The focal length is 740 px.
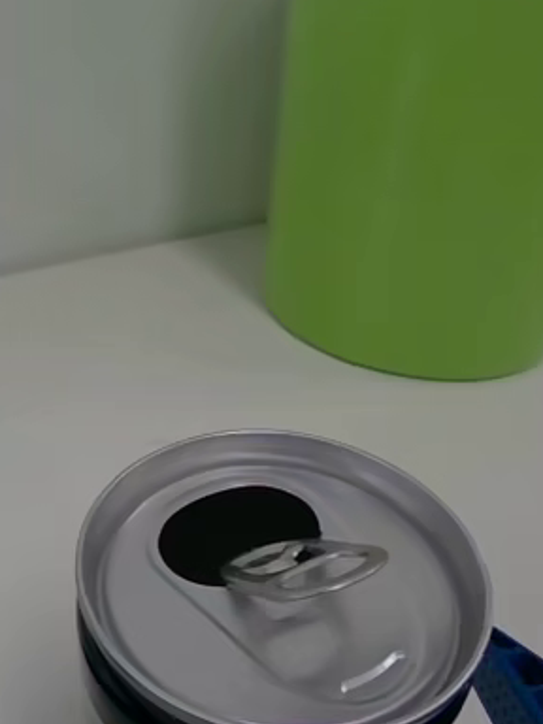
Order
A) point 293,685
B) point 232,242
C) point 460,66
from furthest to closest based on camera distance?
point 232,242
point 460,66
point 293,685

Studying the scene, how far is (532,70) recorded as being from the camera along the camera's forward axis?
27.0 centimetres

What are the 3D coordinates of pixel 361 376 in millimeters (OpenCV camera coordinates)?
(39, 7, 332)

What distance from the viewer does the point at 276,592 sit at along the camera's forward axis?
0.093 metres

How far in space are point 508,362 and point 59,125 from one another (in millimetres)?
234

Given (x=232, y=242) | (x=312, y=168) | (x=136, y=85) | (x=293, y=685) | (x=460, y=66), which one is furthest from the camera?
(x=232, y=242)

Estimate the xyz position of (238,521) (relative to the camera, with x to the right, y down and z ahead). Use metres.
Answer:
(-0.005, 0.023, 0.103)

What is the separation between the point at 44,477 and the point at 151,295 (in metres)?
0.142

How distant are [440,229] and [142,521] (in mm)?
229

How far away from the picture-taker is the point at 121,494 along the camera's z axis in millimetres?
101

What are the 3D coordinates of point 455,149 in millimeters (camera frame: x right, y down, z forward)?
(66, -76, 285)

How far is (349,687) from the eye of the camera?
0.266 ft

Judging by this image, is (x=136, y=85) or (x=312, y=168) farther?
(x=136, y=85)

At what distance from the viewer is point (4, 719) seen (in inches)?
6.78

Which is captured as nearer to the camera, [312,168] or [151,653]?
[151,653]

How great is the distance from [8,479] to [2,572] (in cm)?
4.2

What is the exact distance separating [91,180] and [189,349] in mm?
112

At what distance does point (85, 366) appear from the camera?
30.9 centimetres

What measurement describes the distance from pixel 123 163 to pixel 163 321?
0.093 m

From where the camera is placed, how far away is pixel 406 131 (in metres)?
0.286

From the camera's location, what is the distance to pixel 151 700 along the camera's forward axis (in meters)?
0.078

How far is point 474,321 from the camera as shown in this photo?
0.320m

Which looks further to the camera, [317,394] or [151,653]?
[317,394]
